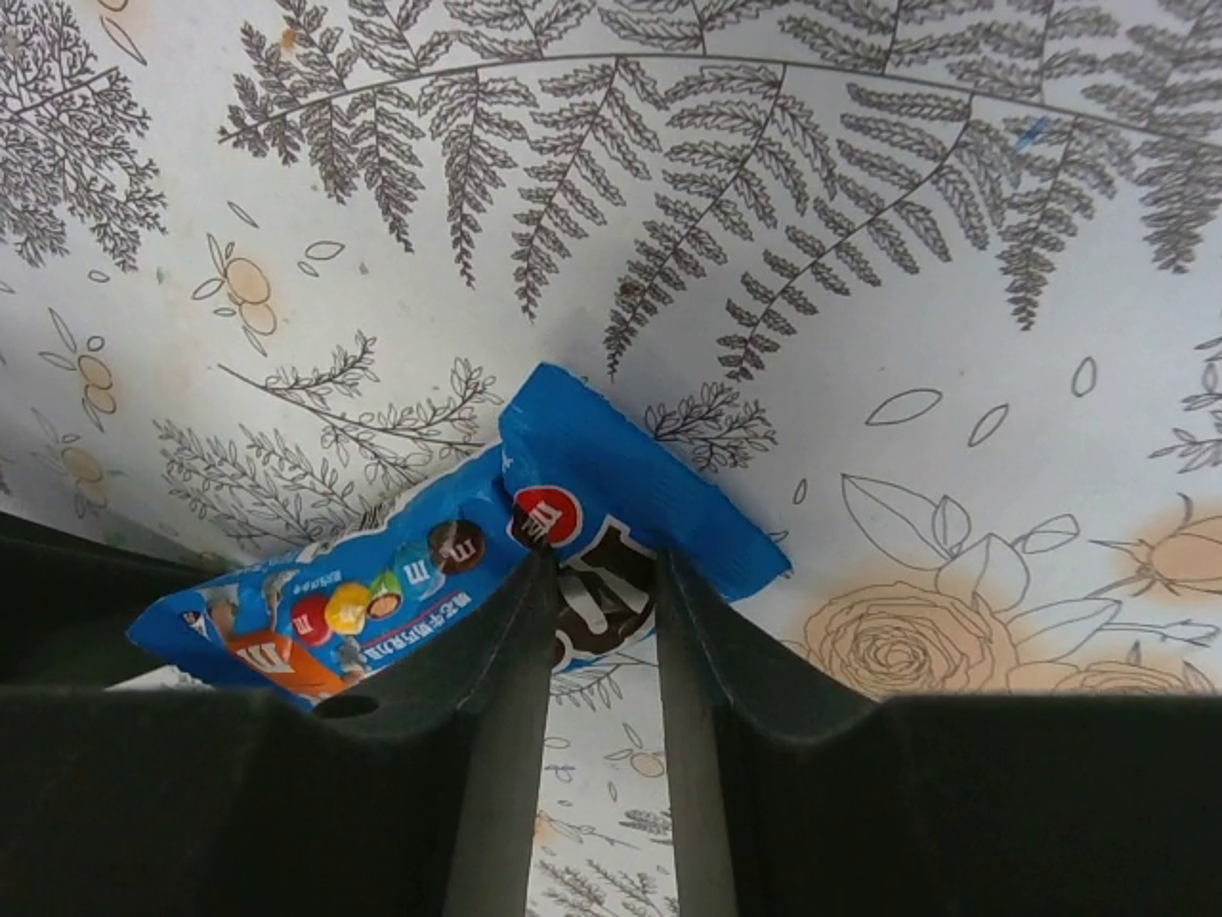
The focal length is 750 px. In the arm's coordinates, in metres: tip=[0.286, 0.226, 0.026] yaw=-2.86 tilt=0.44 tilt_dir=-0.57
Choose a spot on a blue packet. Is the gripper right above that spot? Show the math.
Blue packet: at (575, 482)
Where the gripper would land: (604, 563)
Offset right in the image ≈ -0.003 m
Offset up in the image ≈ 0.023 m
Image right, in the arm's axes = (cos(yaw), sin(yaw)) = (cos(-2.86), sin(-2.86)) = (-0.961, -0.278)
Image up, in the arm's axes = (-sin(yaw), cos(yaw)) = (0.278, -0.961)
Move = offset right × image right + offset up × image up = -0.003 × (-0.961, -0.278) + 0.023 × (0.278, -0.961) = (0.009, -0.021) m
New position = tip + move = (0.286, 0.226) + (0.009, -0.021) = (0.295, 0.205) m
Length of the move = √(0.009² + (-0.021)²) = 0.023 m
Lined up (within 0.02 m)? 0.023 ≥ 0.02, so no
